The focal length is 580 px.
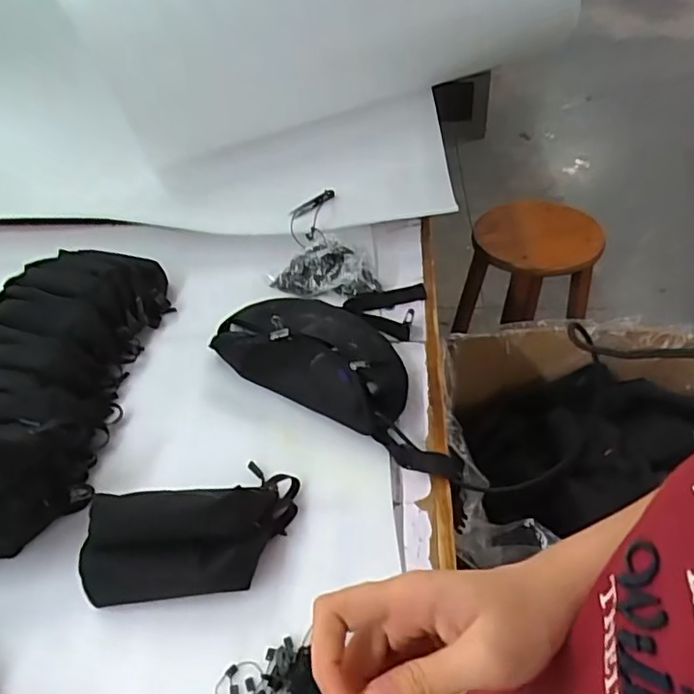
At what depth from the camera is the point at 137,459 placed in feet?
2.351

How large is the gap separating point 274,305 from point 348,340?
11.6 centimetres

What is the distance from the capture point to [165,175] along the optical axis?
1.129m

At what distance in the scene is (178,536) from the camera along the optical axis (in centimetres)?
57.4

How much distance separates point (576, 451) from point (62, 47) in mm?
1314

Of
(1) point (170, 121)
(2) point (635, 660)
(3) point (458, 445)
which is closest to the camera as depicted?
(2) point (635, 660)

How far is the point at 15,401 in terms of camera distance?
0.683 meters

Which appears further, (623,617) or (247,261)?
(247,261)

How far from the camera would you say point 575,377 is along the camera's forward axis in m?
1.099

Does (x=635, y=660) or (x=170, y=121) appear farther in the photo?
(x=170, y=121)

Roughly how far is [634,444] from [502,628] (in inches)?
34.08

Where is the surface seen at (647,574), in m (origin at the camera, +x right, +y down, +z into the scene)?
(0.111, 0.084, 0.216)

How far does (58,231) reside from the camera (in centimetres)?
97.3

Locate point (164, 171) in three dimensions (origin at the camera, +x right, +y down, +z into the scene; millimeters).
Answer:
(-350, -337, 1125)

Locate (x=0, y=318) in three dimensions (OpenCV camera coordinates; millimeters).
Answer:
(-466, -38, 786)

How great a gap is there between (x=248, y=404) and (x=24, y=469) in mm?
264

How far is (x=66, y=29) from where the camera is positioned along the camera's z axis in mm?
1194

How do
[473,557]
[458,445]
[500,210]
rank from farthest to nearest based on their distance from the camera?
1. [500,210]
2. [458,445]
3. [473,557]

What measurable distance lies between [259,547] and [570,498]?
53.9 cm

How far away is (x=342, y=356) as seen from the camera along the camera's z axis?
719 millimetres

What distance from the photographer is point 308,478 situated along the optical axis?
0.652 m

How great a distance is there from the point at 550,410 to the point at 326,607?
2.878 ft

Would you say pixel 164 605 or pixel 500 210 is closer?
pixel 164 605
